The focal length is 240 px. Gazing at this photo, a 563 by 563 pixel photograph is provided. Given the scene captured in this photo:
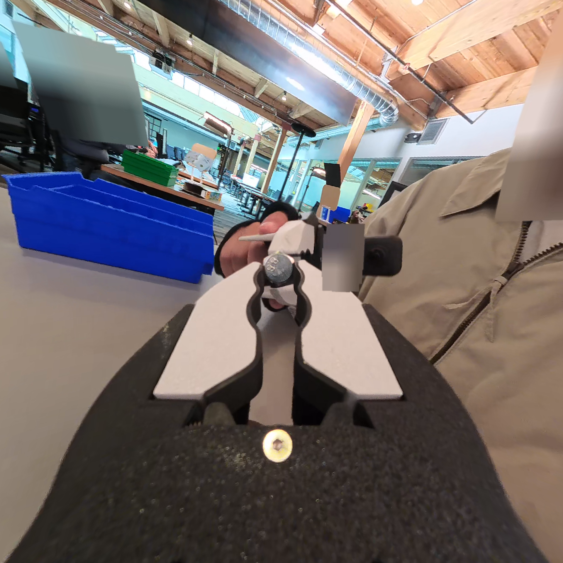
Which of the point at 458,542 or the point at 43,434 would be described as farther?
the point at 43,434

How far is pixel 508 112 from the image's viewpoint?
10.003 ft

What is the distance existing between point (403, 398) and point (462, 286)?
12.35 inches

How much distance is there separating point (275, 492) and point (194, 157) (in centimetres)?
284.1

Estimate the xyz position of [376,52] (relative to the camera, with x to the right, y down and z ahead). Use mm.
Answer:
(1381, -3330, 3428)

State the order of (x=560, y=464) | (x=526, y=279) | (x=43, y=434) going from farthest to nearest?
(x=526, y=279)
(x=560, y=464)
(x=43, y=434)

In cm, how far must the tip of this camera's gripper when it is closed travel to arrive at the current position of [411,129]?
553.6

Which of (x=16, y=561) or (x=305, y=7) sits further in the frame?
(x=305, y=7)

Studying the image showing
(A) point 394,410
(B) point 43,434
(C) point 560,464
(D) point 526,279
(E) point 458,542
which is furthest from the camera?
(D) point 526,279

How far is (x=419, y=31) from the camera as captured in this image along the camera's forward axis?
117.78 inches

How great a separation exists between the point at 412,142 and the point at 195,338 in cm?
539.5

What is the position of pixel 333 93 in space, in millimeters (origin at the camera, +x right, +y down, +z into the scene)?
(830, -2989, 3764)

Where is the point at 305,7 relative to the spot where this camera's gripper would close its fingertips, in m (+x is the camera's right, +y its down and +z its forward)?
(0.321, -3.652, 3.013)

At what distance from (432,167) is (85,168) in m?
4.906

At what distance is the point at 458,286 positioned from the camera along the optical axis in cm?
30.6

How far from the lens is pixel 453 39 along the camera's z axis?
8.409 feet

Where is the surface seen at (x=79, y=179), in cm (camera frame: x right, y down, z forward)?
(-41.7, -21.1, 48.8)

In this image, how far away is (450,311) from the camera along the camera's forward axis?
30.4cm

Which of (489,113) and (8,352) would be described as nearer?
(8,352)

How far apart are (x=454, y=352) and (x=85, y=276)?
0.520 metres

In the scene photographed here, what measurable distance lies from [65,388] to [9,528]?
0.094 meters

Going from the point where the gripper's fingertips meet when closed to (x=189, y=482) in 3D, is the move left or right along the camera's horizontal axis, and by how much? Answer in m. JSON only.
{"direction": "left", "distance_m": 0.016}

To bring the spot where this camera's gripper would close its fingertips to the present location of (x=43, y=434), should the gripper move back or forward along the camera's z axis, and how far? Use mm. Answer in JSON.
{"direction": "forward", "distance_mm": 27}

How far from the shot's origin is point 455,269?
12.45 inches

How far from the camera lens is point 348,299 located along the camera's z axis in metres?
0.097

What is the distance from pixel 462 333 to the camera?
0.290 metres

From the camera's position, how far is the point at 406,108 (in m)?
3.905
